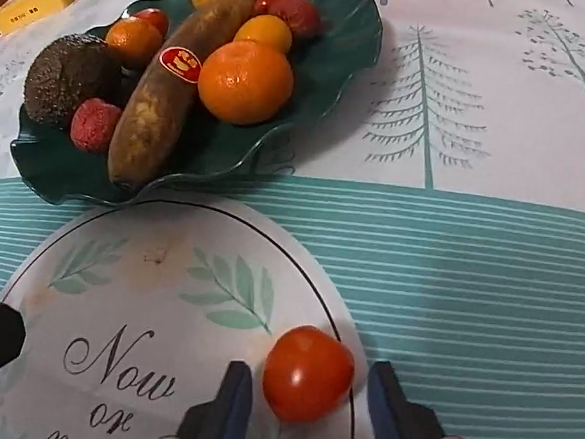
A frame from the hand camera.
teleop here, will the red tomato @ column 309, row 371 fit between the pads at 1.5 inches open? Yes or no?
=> Yes
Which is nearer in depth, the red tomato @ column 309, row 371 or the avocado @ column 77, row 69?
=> The red tomato
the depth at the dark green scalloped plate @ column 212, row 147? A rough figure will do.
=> 7 inches
